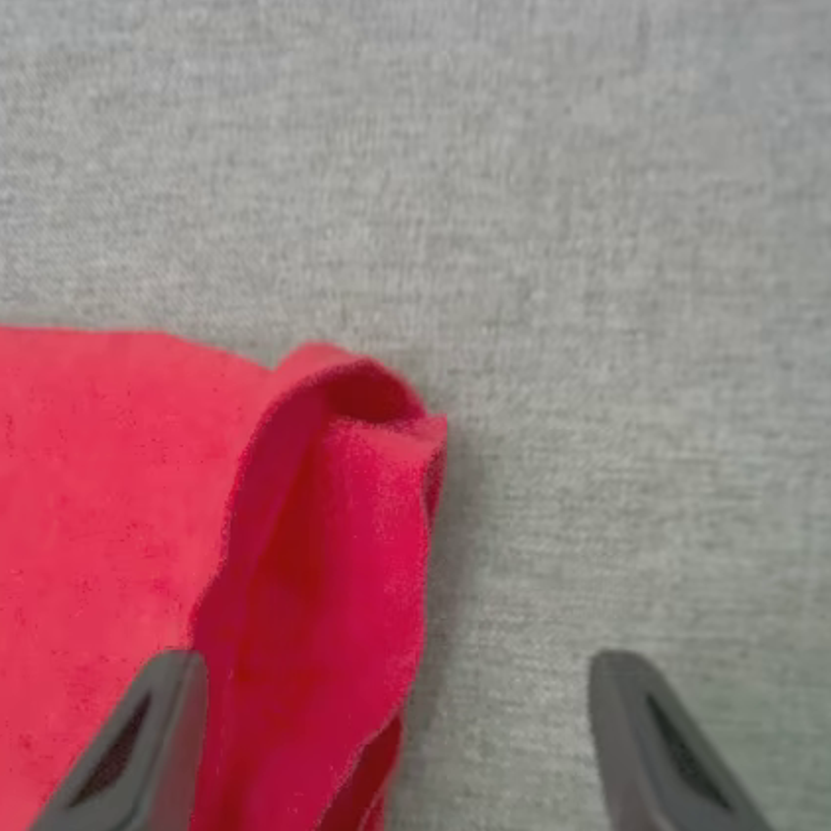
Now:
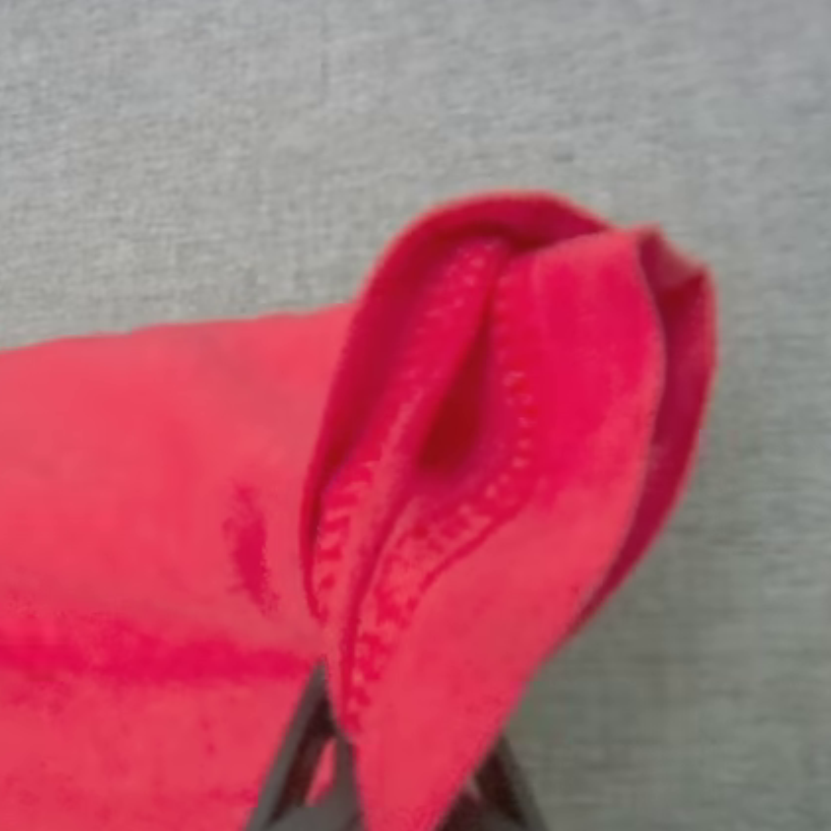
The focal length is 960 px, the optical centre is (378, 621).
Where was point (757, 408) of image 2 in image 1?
out of view
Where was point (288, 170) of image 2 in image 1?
[585, 156]
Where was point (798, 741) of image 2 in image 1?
out of view
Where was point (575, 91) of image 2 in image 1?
out of view
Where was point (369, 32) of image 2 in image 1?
out of view
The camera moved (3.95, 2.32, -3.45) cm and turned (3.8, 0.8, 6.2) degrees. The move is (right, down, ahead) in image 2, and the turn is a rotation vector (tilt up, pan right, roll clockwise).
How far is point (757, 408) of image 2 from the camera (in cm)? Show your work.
Match in image 1: out of view, so can't triangulate
Estimated depth ≈ 15.4 cm
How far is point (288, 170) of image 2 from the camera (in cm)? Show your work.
Match in image 1: (585, 156)
Lens distortion: small
Without the rotation = (585, 156) rotated by (-3.8, -0.8, -6.2) degrees = (519, 215)
Disparity in x = 519 − 288 = 231 px
Pixels from centre = 519 − 378 = 141 px
Depth = (focal length × move right − pixels from centre × move ahead) / disparity = (960 × 3.95 − 141 × (-3.45)) / 231 = (3792 − (-486.45)) / 231 = 4278.45 / 231 = 18.5 cm
